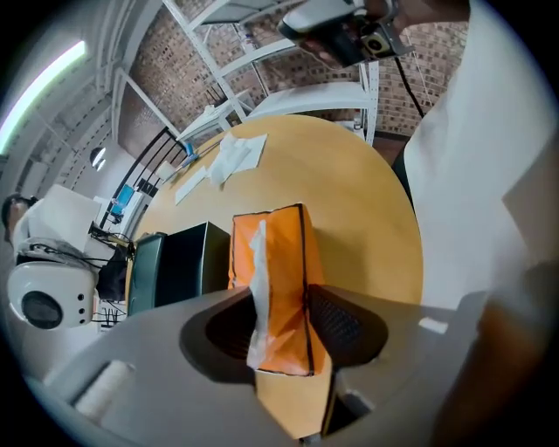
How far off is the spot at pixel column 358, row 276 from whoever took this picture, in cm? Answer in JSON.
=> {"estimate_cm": 13.9}
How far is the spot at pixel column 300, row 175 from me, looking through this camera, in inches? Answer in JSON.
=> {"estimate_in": 9.3}
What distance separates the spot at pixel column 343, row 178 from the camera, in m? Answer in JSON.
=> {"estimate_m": 0.202}
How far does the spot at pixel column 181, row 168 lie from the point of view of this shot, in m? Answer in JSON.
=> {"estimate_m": 0.466}
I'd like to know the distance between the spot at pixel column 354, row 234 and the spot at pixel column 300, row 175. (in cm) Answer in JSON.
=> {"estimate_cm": 14.2}
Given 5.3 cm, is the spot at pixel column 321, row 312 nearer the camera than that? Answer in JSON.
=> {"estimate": false}
